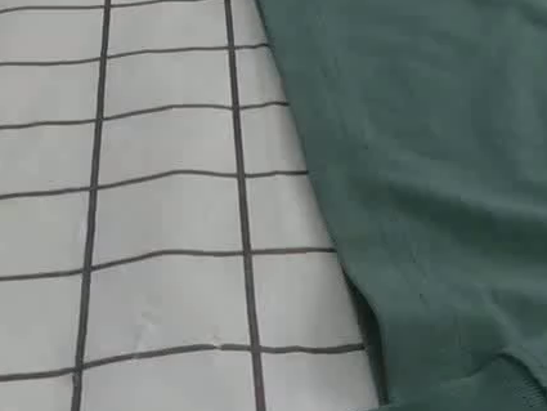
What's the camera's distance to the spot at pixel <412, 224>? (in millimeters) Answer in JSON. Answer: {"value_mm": 343}
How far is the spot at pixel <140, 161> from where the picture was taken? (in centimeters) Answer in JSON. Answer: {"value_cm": 37.4}
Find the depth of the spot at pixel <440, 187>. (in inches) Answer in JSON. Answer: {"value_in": 14.0}
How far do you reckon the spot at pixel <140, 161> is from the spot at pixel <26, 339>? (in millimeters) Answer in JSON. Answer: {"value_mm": 83}
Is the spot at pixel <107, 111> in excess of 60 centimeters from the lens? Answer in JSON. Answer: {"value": false}
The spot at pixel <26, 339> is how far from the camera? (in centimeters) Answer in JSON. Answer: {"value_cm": 31.3}
